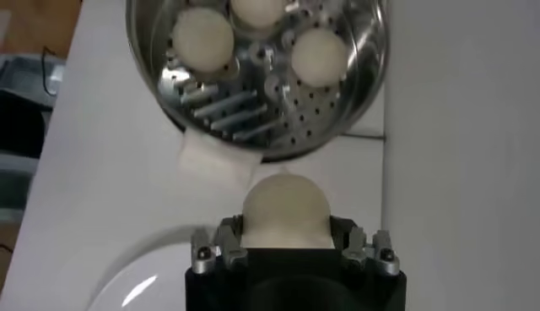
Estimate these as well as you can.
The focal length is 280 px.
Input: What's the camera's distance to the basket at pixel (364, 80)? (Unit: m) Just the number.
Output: 0.345
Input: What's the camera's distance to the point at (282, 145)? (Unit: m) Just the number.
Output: 0.363
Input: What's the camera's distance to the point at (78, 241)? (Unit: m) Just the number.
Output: 0.430
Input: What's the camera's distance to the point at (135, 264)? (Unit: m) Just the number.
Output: 0.415
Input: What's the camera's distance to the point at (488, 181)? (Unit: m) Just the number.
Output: 0.343
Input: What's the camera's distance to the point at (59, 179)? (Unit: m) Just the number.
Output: 0.441
